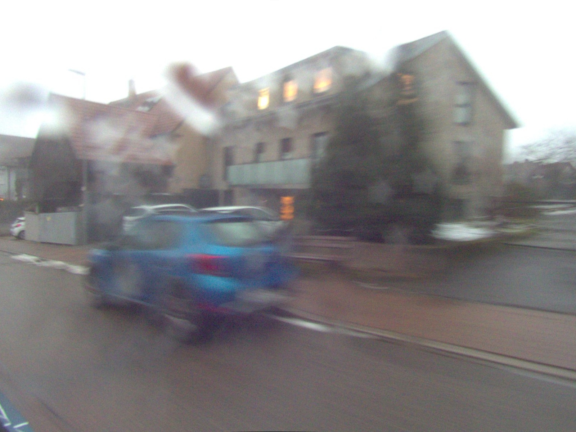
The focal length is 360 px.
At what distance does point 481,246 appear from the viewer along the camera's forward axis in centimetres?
815

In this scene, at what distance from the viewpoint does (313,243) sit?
8.66 m

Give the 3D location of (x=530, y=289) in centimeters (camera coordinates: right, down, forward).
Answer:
(392, 115, 594)

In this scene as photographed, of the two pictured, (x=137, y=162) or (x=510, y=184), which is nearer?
(x=510, y=184)

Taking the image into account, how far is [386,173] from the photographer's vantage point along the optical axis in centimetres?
743

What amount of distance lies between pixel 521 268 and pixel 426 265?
175 cm

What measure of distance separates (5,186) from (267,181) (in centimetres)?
4360

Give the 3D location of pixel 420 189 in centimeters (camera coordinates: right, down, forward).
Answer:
(273, -52, 749)

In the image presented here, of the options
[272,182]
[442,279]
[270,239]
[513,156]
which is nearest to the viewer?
[270,239]

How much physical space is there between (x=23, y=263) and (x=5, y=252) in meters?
5.88

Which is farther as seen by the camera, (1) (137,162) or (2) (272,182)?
(1) (137,162)

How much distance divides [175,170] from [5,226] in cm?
1775

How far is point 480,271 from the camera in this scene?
7103mm

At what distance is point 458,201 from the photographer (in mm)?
7432

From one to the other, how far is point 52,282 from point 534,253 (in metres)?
11.3

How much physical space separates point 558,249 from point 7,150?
56531 mm

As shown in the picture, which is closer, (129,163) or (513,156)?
(513,156)

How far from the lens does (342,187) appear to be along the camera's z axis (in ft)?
27.9

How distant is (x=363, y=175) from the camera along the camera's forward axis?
8244 millimetres

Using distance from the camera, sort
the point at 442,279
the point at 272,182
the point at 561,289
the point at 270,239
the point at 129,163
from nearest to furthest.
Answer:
1. the point at 270,239
2. the point at 561,289
3. the point at 442,279
4. the point at 272,182
5. the point at 129,163

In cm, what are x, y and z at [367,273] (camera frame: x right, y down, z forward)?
(176, 124, 806)

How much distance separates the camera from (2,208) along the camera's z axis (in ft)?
91.2

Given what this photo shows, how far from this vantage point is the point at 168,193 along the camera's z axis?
2118cm
